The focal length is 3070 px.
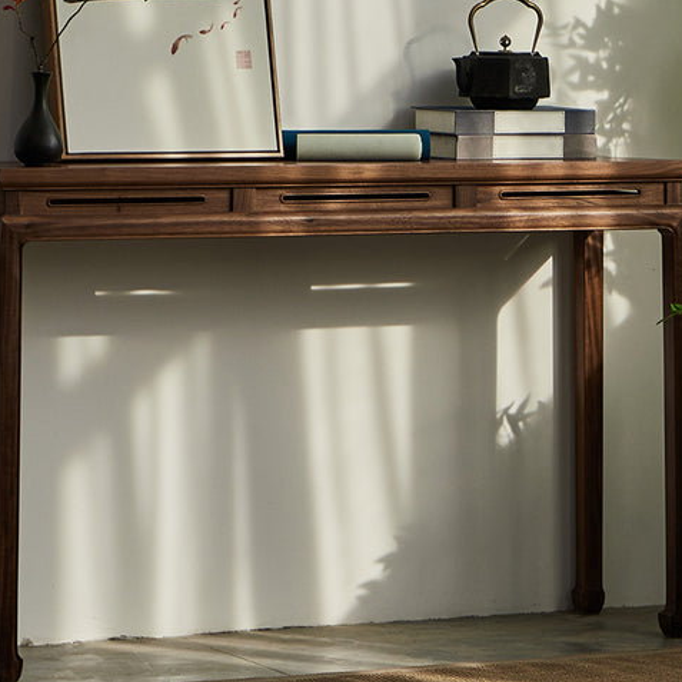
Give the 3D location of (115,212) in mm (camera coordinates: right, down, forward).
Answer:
(-450, -256, 6110)

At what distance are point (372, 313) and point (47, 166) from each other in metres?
1.26

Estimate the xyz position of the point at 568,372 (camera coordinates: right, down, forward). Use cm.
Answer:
(56, 8, 756)

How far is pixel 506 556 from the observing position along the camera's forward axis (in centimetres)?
751

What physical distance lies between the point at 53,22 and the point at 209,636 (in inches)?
58.7

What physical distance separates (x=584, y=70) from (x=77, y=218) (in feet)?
6.15

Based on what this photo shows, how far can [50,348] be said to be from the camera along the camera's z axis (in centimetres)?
682

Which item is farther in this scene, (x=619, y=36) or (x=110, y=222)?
(x=619, y=36)

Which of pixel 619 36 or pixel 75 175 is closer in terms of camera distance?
pixel 75 175

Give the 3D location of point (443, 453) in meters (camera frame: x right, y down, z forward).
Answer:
(0.25, 0.27, 7.40)

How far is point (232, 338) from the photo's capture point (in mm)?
7066

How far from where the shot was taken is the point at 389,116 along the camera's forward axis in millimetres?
7223

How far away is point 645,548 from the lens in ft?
25.3

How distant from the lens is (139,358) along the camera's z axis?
22.8 ft

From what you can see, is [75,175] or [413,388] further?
[413,388]

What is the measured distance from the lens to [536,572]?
24.8 feet

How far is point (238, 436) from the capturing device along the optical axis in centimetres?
710

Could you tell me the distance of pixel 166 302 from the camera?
22.8 ft

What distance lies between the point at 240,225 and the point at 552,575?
1.73 m

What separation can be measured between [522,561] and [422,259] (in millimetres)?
806

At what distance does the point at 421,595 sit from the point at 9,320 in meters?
1.77
